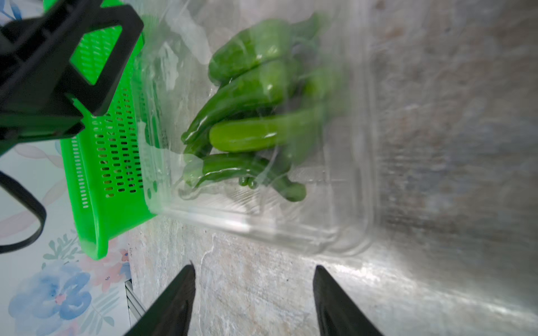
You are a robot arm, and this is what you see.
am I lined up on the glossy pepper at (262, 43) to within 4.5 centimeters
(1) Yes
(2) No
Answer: (2)
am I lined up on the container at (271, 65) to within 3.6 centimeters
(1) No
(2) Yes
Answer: (1)
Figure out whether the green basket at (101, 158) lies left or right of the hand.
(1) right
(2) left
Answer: (2)
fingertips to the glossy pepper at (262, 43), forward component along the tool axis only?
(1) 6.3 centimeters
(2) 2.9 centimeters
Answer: (1)
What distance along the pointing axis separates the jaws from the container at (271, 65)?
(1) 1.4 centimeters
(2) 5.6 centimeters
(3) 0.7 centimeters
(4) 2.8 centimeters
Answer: (2)
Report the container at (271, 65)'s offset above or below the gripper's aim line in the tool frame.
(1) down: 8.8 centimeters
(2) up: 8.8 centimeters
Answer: (2)
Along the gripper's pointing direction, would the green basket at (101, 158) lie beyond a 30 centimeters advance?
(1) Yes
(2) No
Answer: (2)
